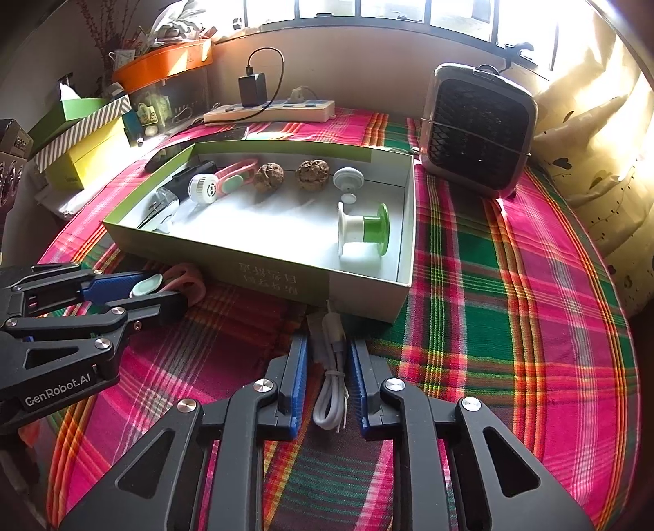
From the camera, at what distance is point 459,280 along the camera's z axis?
15.5 centimetres

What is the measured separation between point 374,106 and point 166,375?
21.93 inches

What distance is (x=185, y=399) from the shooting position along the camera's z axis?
0.217ft

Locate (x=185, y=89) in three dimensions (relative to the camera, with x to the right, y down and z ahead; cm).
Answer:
(-33.8, -44.8, 41.8)

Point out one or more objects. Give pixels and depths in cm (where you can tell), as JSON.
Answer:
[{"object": "box", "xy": [286, 282], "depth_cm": 12.9}, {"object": "white cable", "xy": [331, 388]}]

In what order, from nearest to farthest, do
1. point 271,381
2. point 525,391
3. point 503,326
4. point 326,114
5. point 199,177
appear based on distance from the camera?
1. point 271,381
2. point 525,391
3. point 503,326
4. point 199,177
5. point 326,114

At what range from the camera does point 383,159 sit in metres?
0.20

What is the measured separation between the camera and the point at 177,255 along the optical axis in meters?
0.14

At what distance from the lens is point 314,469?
8.8cm

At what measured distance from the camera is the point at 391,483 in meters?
0.08

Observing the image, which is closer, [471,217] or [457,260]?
[457,260]

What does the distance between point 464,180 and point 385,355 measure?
203 mm

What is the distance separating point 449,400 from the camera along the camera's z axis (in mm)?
106

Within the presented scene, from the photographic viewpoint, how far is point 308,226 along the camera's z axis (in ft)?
0.61

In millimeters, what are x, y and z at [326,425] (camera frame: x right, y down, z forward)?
(1, 67, 97)

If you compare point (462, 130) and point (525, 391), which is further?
point (462, 130)

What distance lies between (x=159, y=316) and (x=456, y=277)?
0.598 feet

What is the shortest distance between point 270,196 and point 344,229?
100mm
